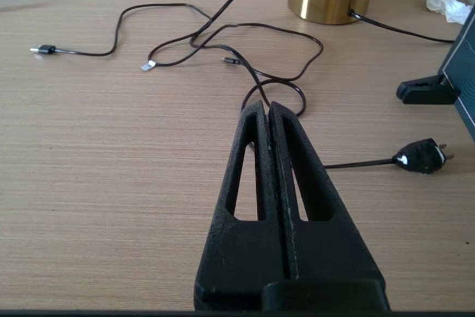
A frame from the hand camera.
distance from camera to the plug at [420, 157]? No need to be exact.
13 inches

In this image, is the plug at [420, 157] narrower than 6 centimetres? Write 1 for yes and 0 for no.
1

